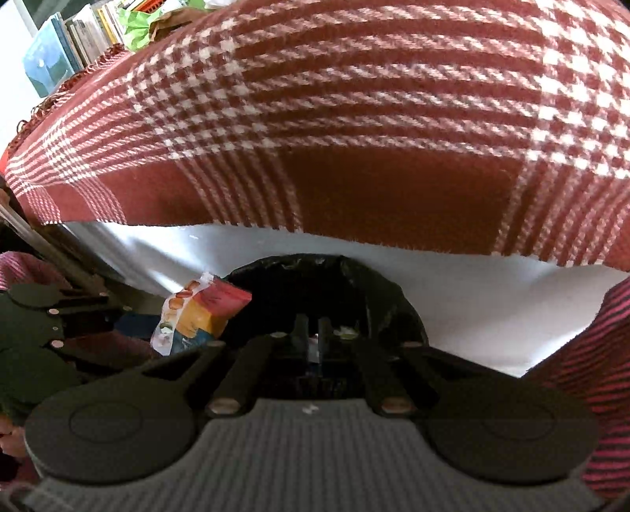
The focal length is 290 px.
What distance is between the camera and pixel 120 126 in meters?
0.154

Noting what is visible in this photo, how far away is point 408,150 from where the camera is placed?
0.359 ft

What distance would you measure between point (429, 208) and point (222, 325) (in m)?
0.155

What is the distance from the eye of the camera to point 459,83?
0.078m

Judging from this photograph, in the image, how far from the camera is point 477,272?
226 mm

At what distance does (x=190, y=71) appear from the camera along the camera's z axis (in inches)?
4.31

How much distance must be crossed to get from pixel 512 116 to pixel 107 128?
235mm

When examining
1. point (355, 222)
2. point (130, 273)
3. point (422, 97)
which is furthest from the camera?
point (130, 273)

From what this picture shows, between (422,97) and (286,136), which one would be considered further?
(286,136)

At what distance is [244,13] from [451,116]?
0.298 feet

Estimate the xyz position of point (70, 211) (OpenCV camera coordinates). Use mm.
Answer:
(-332, -55, 300)

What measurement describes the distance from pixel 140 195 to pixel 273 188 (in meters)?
0.142

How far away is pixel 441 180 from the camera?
11.5 cm

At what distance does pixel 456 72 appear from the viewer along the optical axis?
7.6 cm

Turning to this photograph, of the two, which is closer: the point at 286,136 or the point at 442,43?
the point at 442,43

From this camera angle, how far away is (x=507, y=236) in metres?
0.124

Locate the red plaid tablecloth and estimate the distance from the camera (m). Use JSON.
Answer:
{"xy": [354, 117], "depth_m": 0.106}

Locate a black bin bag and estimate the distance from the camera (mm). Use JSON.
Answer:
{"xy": [393, 299], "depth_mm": 269}

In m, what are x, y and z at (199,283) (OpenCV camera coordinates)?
(-0.085, 0.024, 0.211)

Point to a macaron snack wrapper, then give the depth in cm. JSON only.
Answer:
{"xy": [201, 315], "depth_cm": 19.1}
